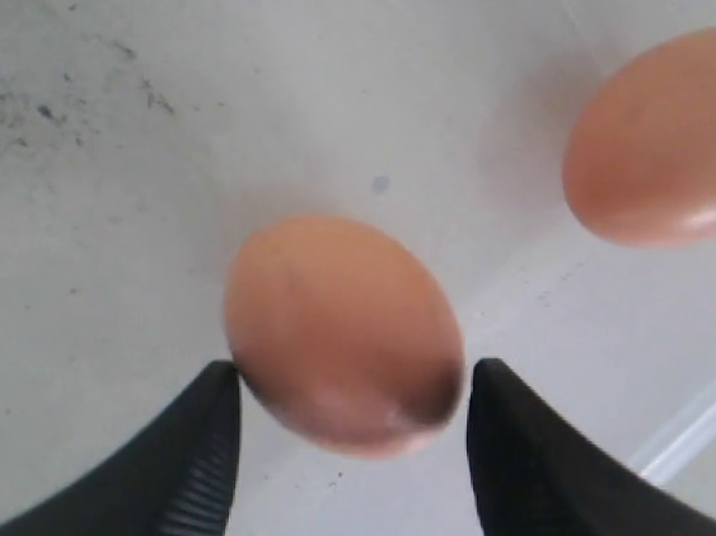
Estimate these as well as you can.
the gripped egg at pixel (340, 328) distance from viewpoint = 4.2 in.
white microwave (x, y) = White microwave not found.
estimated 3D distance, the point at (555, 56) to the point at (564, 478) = 4.3 in.
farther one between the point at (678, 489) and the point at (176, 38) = The point at (678, 489).
